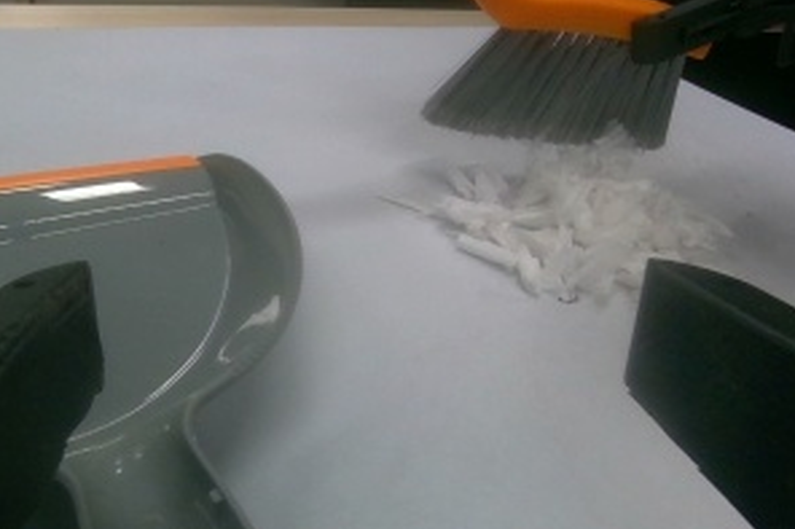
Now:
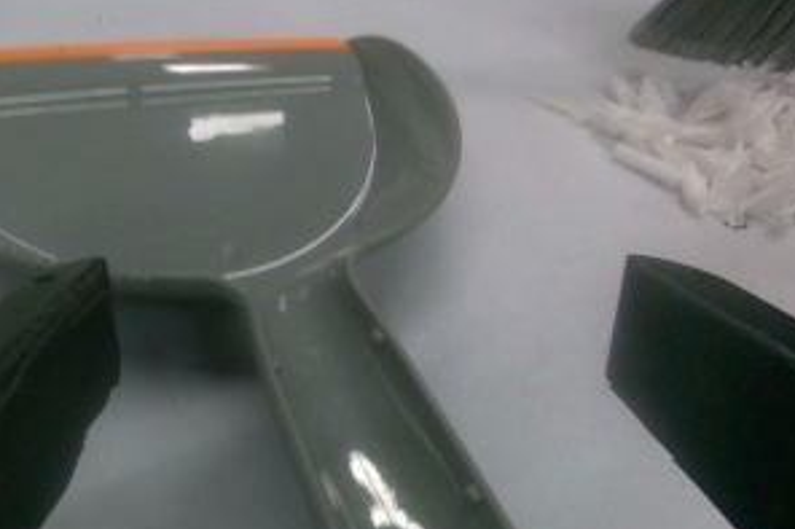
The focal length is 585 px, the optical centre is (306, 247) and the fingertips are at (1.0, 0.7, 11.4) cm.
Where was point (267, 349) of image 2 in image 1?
out of view
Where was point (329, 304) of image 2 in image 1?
[164, 466]
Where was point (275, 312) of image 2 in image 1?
[110, 478]
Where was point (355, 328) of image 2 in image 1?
[192, 490]
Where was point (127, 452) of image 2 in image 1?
out of view
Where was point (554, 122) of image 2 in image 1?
[402, 218]
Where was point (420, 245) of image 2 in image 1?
[275, 368]
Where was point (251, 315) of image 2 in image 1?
[76, 500]
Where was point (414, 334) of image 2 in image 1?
[270, 466]
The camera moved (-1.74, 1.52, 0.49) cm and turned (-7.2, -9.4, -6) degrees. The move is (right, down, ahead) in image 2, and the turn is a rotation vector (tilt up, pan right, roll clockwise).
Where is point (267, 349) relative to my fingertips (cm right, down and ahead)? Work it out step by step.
Match in image 1: out of view, so can't triangulate
Depth ~ 11.3 cm
Right of the camera = (x - centre x) * depth / focal length = (267 - 306) * 11.3 / 585 = -0.8 cm
Down from the camera = (y - centre y) * depth / focal length = (349 - 247) * 11.3 / 585 = 2.0 cm
From the fingertips = (right, down, depth) - fingertips = (-0.8, 2.0, 11.3) - (1.0, 0.7, 11.4) = (-1.8, 1.3, -0.1) cm
If I closed now, would that point be between the fingertips? maybe
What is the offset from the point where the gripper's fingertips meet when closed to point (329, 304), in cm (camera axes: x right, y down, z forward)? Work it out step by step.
Match in image 1: (164, 466)
Lens distortion: small
Without the rotation = (164, 466) rotated by (7.2, 9.4, 6) degrees = (249, 371)
Parallax in x = 249 - 329 = -80 px
Pixels from centre = 249 - 306 = -57 px
Depth = (focal length * move right - pixels from centre * move ahead) / parallax = (585 * (-1.74) - (-57) * 0.49) / (-80) = (-1017.9 - (-27.93)) / (-80) = -989.97 / (-80) = 12.4 cm
Right of the camera = (x - centre x) * depth / focal length = (329 - 306) * 12.4 / 585 = 0.5 cm
Down from the camera = (y - centre y) * depth / focal length = (304 - 247) * 12.4 / 585 = 1.2 cm
From the fingertips = (right, down, depth) - fingertips = (0.5, 1.2, 12.4) - (1.0, 0.7, 11.4) = (-0.5, 0.5, 1.0) cm
If I closed now, would that point be between the fingertips? maybe
